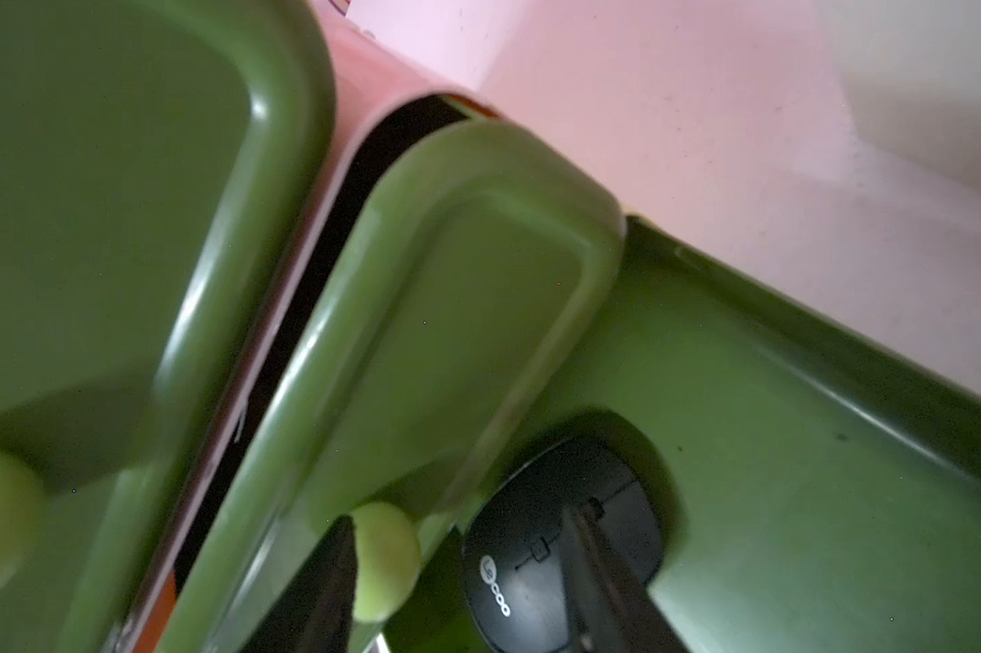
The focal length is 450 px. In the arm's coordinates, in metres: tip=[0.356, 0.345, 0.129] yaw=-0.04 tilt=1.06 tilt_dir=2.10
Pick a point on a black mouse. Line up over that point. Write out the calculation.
Black mouse: pixel (512, 583)
Where the gripper would land: (643, 512)
Gap right in the image ≈ -0.050 m
Gap up in the image ≈ -0.025 m
Image right, in the arm's axes = (cos(yaw), sin(yaw)) = (cos(-0.04), sin(-0.04)) = (0.999, -0.040)
Image up, in the arm's axes = (-sin(yaw), cos(yaw)) = (0.040, 0.999)
Move = gap right * image right + gap up * image up = -0.050 * (0.999, -0.040) + (-0.025) * (0.040, 0.999) = (-0.051, -0.023) m
Target = tip + move = (0.356, 0.345) + (-0.051, -0.023) = (0.305, 0.322) m
Length of the move = sqrt((-0.051)^2 + (-0.023)^2) = 0.056 m
Lined up before the move (within 0.02 m)? 0.056 >= 0.02, so no
